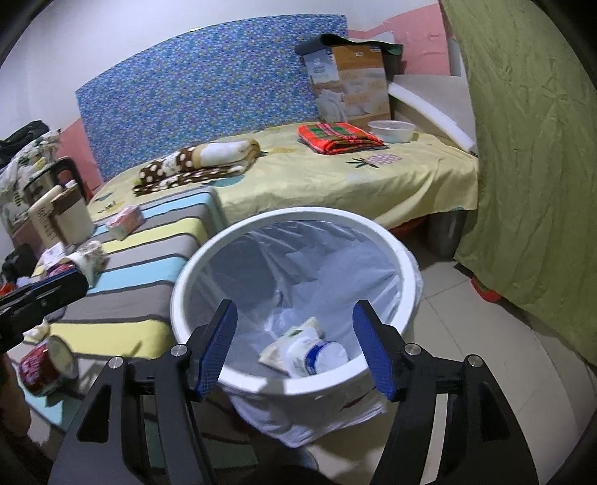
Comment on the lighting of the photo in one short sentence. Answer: The room is fairly evenly lit, with a bright wall at the upper left.
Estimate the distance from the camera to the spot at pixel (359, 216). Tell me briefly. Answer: Depth: 28.1 centimeters.
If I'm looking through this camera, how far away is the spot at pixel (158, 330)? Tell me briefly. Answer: It's 19.0 centimeters away.
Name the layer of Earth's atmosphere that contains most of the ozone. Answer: The stratosphere
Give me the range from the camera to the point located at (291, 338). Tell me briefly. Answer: That's 28.5 centimeters.
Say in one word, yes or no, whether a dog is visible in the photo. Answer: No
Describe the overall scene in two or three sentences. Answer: A gripper with two dark fingers is positioned over a white-rimmed trash bin lined with a plastic bag, with some discarded items inside. Beside it is a surface covered in striped fabric and cluttered with various items. Behind them is a bed with a yellow sheet, folded blankets and a cardboard box, and a green curtain hangs on the right.
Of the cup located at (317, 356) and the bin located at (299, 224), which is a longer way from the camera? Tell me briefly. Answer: The bin sits farther back.
